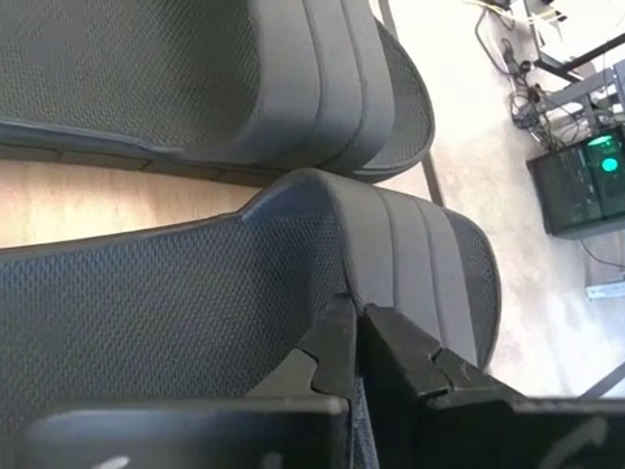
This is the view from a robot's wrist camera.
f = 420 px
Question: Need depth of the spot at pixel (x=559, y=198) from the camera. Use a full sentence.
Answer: The spot at pixel (x=559, y=198) has a depth from the camera of 220.8 centimeters.

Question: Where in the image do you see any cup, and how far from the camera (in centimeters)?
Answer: I can't spot any cup.

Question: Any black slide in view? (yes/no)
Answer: Yes

